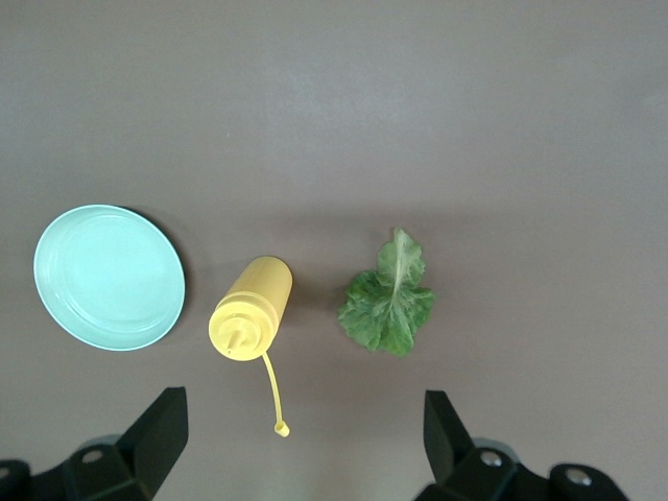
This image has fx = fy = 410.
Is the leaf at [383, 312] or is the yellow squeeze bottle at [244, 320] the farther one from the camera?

leaf

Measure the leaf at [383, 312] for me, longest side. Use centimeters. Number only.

15.3

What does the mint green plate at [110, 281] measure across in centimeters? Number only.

19.8

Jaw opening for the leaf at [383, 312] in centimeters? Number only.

10.9

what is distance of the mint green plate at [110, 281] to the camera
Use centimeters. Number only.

54.3

